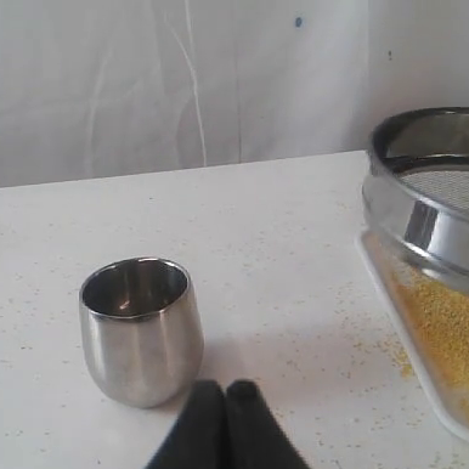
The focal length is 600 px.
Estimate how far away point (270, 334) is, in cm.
43.3
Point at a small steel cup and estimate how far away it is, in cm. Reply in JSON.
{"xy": [139, 328], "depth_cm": 33.2}
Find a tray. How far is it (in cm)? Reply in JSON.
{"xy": [461, 419], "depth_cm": 35.2}
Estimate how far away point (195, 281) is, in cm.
50.4
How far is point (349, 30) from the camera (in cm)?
74.1
